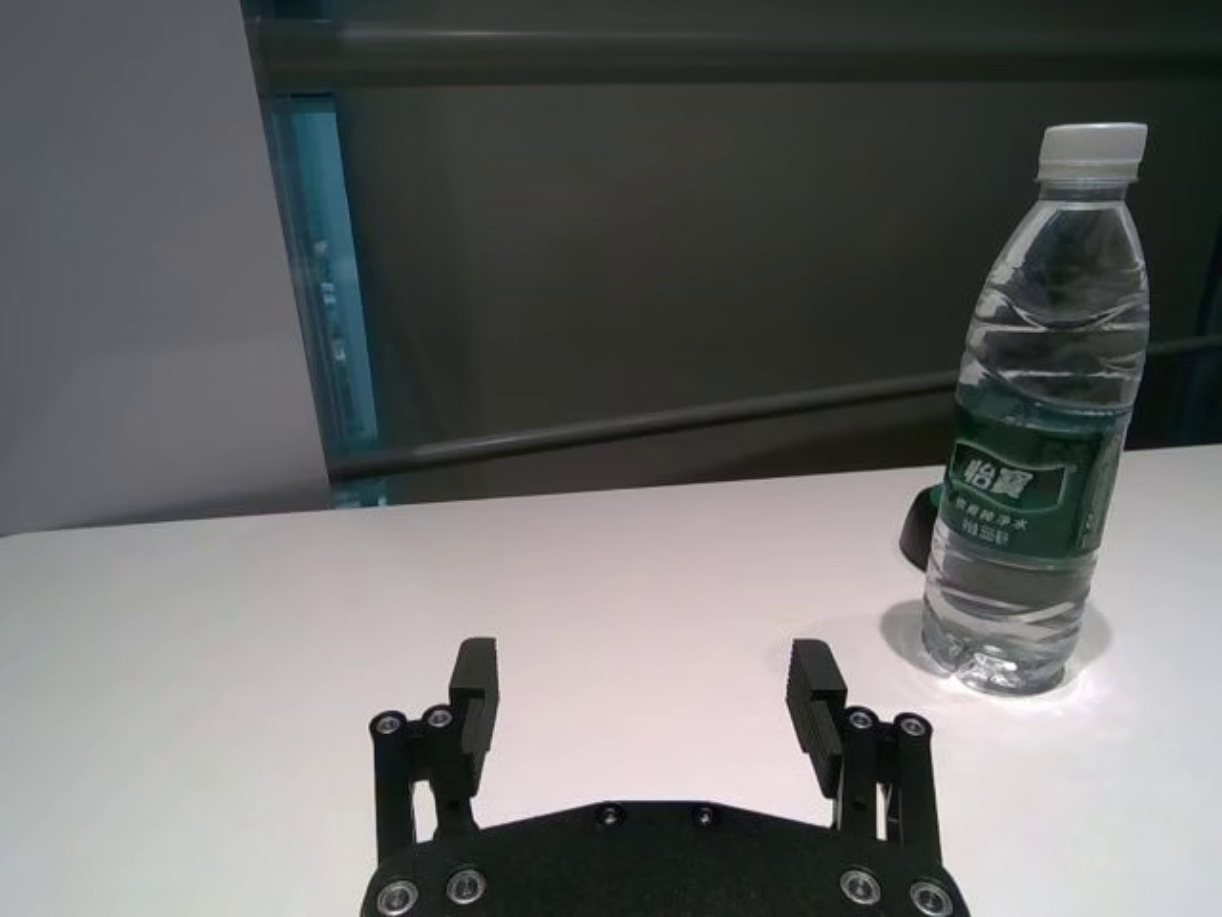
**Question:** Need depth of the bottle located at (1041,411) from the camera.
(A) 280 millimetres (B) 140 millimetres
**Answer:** A

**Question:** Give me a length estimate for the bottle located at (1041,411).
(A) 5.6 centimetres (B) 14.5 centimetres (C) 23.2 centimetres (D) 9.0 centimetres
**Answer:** C

